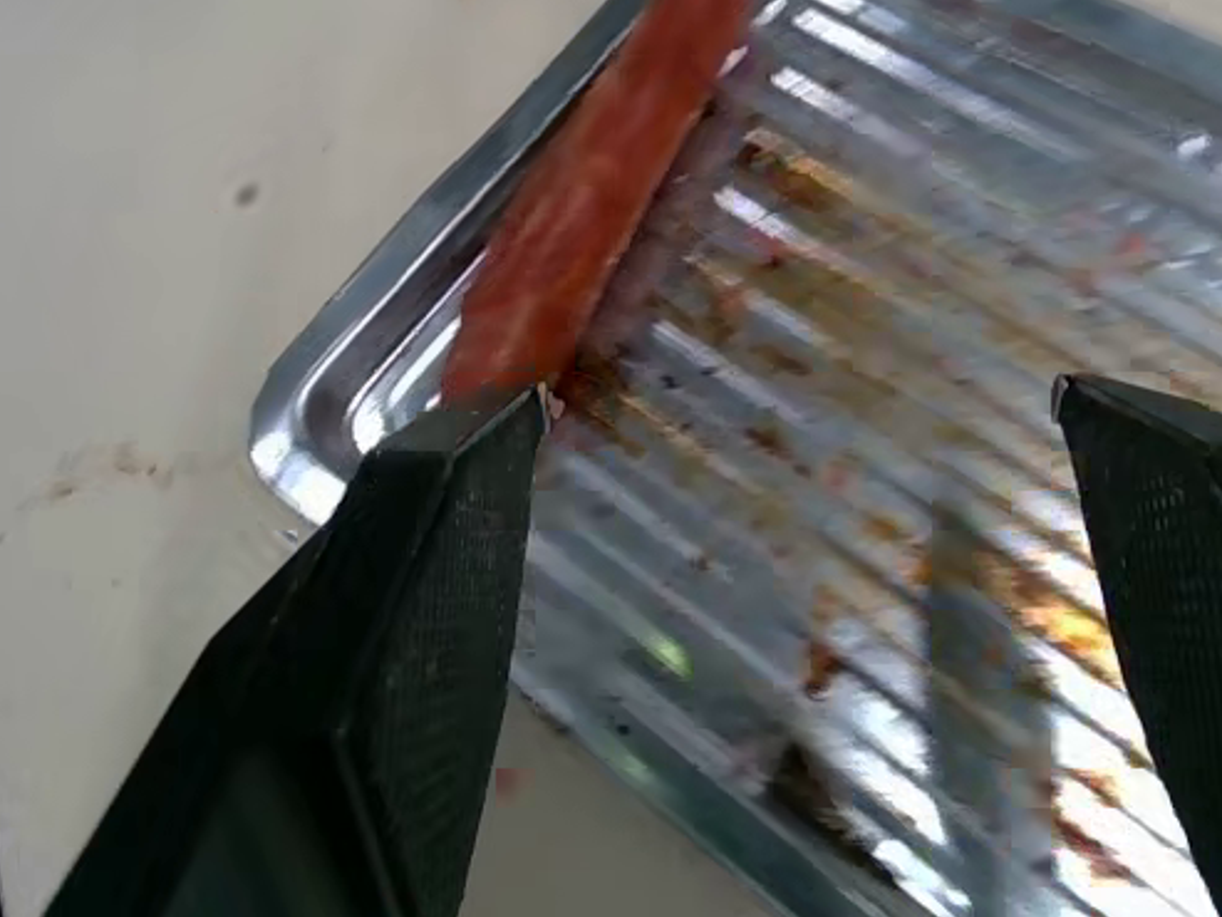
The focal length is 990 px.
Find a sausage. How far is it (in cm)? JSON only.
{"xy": [566, 226], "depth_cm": 14.2}
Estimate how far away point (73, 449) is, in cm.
15.0
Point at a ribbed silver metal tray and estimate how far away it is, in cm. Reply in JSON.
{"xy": [814, 618], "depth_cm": 12.7}
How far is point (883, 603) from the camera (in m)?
0.127
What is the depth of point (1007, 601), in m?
0.126
